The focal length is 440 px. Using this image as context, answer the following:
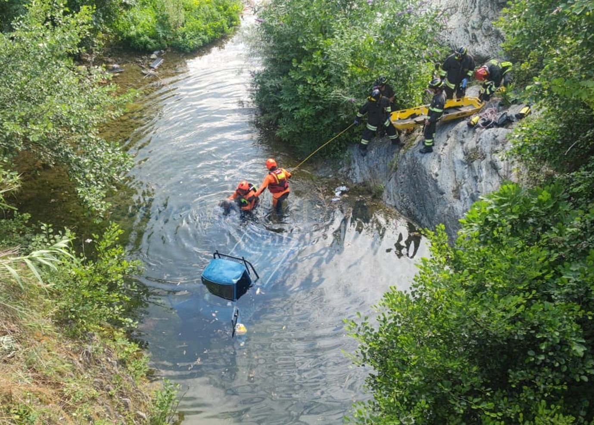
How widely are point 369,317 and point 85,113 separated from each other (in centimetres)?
726

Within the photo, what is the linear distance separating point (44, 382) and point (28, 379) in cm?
24

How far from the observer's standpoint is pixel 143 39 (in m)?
19.3

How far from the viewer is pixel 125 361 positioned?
7582 millimetres

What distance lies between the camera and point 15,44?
8625 millimetres

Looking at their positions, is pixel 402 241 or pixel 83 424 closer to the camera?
pixel 83 424

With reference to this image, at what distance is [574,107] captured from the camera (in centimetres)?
634

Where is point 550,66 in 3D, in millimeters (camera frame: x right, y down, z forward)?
(3704, -2132, 6410)

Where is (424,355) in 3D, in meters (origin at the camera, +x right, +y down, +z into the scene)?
(1.50, 1.68, 5.15)

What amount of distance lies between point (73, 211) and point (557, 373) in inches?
427

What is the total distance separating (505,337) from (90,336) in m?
6.26

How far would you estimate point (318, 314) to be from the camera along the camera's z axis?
888cm

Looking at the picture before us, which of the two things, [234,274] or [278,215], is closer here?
[234,274]

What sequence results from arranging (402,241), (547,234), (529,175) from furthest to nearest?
(402,241) > (529,175) > (547,234)

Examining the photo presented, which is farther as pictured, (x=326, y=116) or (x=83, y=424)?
(x=326, y=116)

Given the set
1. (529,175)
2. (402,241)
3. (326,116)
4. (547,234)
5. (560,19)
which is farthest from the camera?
(326,116)

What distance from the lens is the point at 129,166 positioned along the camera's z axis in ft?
33.3

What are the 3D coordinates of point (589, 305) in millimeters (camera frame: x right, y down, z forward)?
(3128, 995, 4695)

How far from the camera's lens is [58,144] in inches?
360

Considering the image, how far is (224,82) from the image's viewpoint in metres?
18.0

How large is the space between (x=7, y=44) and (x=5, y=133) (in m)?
1.90

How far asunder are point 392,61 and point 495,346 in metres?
8.60

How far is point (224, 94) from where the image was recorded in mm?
17188
